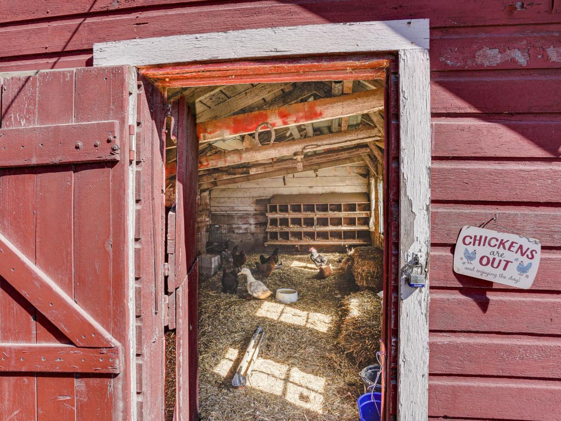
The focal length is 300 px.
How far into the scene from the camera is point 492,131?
152cm

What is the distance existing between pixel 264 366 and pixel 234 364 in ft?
1.33

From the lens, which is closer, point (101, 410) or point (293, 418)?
point (101, 410)

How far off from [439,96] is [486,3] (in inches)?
19.7

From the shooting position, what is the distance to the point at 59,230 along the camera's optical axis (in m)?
1.48

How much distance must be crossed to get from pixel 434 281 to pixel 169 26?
1956 mm

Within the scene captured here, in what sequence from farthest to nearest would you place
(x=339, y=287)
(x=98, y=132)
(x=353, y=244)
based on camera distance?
1. (x=353, y=244)
2. (x=339, y=287)
3. (x=98, y=132)

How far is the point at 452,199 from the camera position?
5.04ft

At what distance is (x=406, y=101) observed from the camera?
59.1 inches

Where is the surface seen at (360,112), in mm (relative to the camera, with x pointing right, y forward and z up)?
(902, 3463, 1117)

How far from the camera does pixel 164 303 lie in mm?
1865

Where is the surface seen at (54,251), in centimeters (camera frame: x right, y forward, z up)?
(-114, 148, -21)

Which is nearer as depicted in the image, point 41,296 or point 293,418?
point 41,296

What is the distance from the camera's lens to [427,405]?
150cm

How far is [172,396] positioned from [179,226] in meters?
1.27

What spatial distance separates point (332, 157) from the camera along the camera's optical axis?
25.1 feet

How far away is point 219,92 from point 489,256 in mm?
3133

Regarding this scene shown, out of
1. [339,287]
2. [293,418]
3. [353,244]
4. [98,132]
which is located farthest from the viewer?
[353,244]

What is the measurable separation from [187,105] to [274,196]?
8.03m

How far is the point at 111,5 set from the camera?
5.50ft

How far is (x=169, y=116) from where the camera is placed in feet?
6.60

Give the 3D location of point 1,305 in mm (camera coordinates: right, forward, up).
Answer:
(-1442, 1504, -491)
